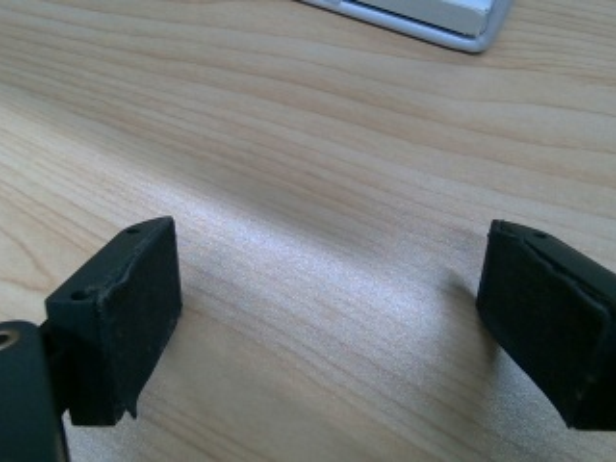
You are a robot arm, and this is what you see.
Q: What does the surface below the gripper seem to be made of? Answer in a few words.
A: Wood or wood-look laminate
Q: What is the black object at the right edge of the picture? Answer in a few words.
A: A gripper finger
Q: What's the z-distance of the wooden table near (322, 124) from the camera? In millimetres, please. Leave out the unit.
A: 131
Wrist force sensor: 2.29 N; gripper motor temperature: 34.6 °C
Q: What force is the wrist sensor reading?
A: The wrist force sensor reads 2.29 N.
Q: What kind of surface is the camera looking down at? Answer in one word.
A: Table
